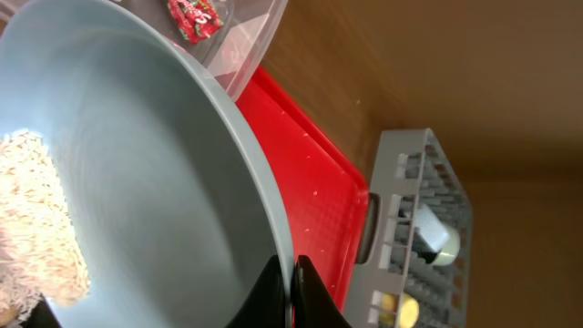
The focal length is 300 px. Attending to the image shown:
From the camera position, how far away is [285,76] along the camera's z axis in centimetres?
45.6

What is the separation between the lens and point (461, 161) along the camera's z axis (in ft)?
3.312

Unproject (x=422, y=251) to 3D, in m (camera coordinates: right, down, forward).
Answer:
(0.292, 0.193, 0.661)

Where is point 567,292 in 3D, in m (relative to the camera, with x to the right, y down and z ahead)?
(0.757, 0.352, 0.807)

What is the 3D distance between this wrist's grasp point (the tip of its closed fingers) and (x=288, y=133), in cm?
36.3

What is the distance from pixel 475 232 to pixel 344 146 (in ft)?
2.437

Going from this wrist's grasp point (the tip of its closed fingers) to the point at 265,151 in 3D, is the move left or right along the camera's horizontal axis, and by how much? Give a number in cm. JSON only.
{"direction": "left", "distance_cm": 3.6}

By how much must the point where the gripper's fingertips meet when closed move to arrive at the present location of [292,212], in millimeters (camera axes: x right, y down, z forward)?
(2, 38, 353)

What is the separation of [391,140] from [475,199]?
2.034 ft

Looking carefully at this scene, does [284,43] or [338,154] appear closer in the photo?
[284,43]

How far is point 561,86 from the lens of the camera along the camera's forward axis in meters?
0.620

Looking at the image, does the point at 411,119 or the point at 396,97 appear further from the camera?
the point at 411,119

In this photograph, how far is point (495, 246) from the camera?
3.149 ft

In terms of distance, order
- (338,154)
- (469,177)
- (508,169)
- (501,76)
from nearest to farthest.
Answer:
(338,154)
(501,76)
(508,169)
(469,177)

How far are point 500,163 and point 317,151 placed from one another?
78.6cm

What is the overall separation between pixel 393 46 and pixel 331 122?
249 millimetres

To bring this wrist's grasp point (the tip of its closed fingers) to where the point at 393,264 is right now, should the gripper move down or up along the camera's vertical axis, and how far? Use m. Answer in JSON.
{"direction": "down", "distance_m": 0.150}

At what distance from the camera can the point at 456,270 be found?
0.886m

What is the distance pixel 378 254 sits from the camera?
0.562m

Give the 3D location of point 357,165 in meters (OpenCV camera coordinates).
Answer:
(0.133, 0.000, 0.604)

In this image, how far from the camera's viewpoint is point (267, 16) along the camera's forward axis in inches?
11.36

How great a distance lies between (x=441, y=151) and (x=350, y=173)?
28.5 centimetres

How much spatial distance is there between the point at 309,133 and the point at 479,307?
2.837ft

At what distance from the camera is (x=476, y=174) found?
3.481 ft

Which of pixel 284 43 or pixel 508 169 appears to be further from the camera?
pixel 508 169

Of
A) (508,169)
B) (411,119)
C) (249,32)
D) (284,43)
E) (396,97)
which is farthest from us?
(508,169)

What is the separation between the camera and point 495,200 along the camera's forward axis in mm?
1018
